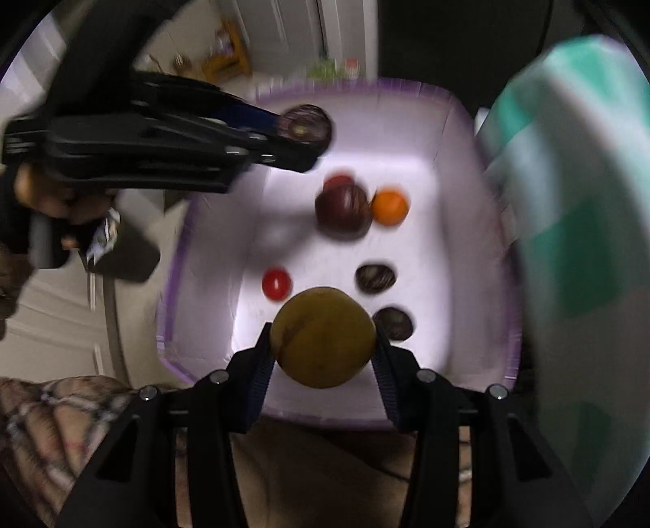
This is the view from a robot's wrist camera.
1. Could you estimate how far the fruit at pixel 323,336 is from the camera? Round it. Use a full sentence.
The fruit at pixel 323,336 is at a depth of 4 in.
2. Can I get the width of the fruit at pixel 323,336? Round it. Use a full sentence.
The width across the fruit at pixel 323,336 works out to 2 in.
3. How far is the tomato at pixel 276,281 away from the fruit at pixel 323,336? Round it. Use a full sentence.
A string stretched from the tomato at pixel 276,281 to the fruit at pixel 323,336 would measure 6 in.
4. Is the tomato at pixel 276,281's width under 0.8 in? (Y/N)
N
